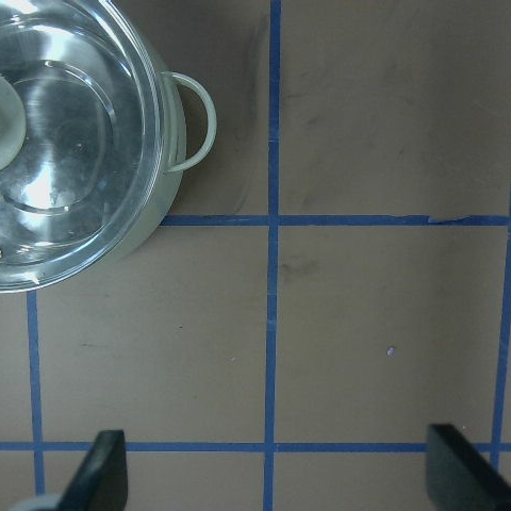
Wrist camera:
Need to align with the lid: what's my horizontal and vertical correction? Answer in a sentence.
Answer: You'd go 15.1 centimeters to the left and 9.9 centimeters up.
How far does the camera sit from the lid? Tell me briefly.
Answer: Roughly 38.5 centimeters.
